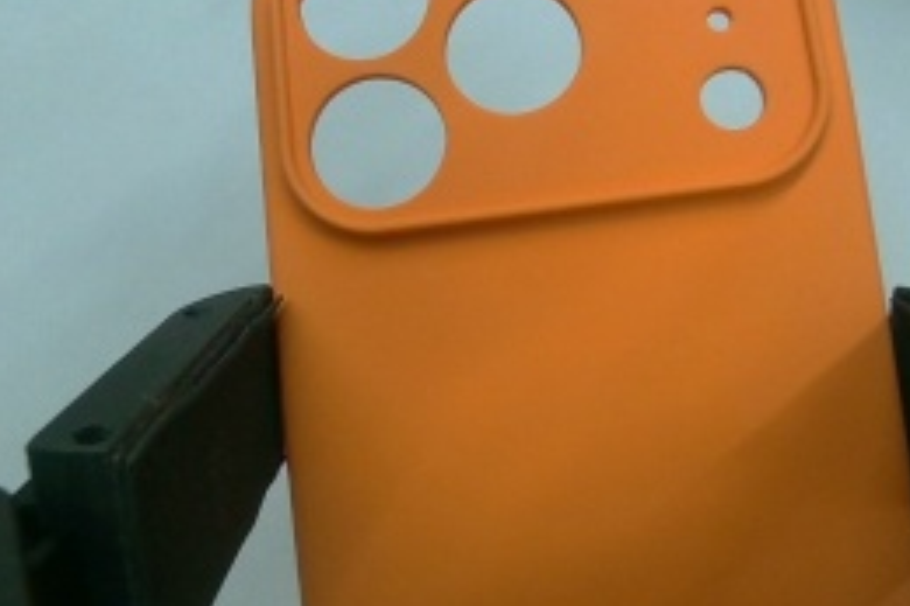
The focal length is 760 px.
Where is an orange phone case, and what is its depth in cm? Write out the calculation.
Location: (603, 499)
Edges: (282, 331), (877, 271)
Span in pixels = sqrt((877 - 282)^2 + (331 - 271)^2) = 598 px
True span ≈ 6.7 cm
Depth = focal length * true span / span in pixels = 760 * 6.7 / 598 = 8.5 cm
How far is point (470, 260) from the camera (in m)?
0.085
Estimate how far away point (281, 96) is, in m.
0.086
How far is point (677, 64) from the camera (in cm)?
8.4
